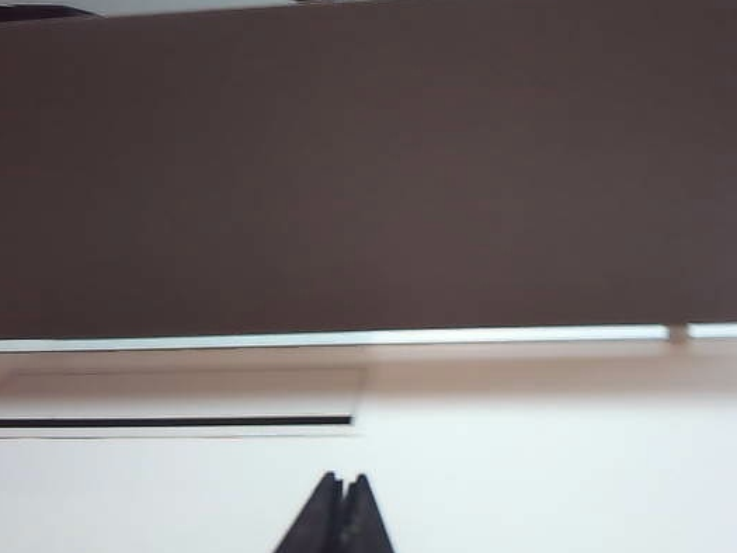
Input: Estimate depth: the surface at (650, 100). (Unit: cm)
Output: about 52.7 cm
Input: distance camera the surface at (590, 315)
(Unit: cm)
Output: about 63.0 cm
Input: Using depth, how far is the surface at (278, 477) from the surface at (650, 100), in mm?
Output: about 438 mm
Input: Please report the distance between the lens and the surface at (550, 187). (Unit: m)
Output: about 0.575 m
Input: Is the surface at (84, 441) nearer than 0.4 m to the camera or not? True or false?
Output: false
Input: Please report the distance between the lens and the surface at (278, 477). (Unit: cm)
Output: about 51.7 cm
